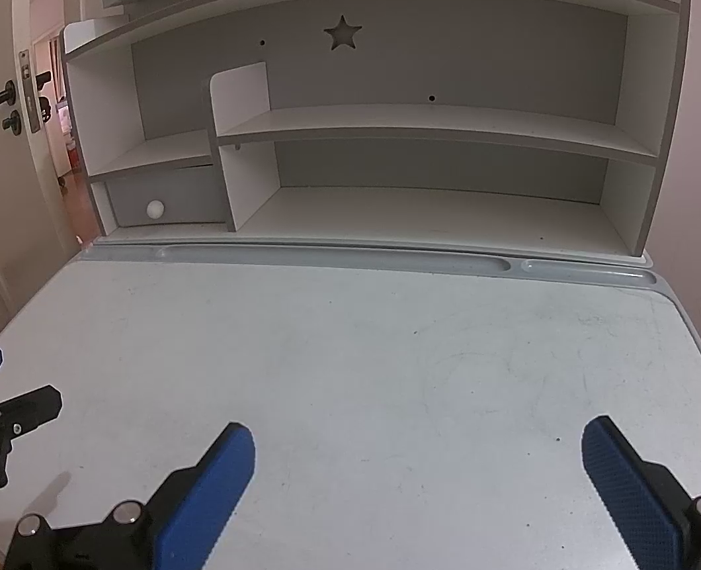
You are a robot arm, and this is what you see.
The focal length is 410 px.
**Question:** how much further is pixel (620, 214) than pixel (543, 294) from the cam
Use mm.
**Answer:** 75

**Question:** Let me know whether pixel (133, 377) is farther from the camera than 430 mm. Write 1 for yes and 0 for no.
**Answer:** 0

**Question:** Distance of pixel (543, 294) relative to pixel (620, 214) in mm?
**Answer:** 194

